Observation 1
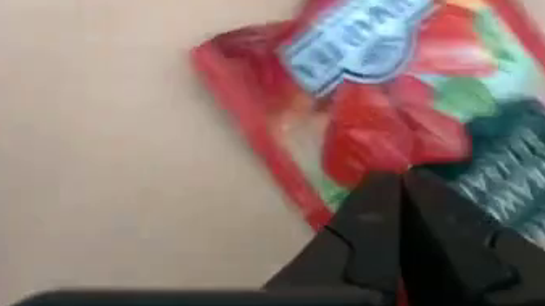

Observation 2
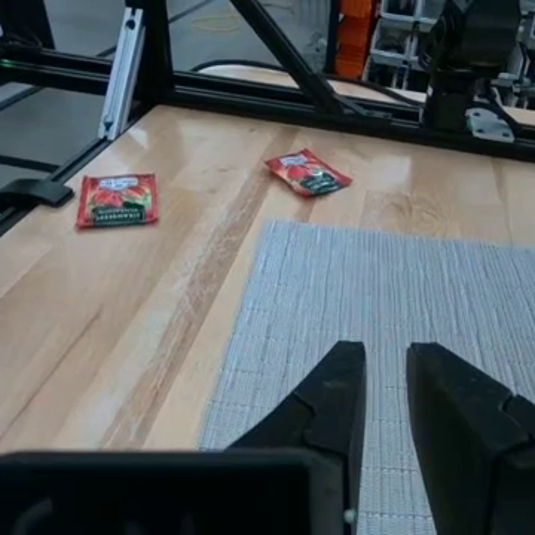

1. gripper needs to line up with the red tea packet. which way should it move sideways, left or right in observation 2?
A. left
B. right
A
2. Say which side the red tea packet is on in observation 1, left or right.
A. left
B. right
B
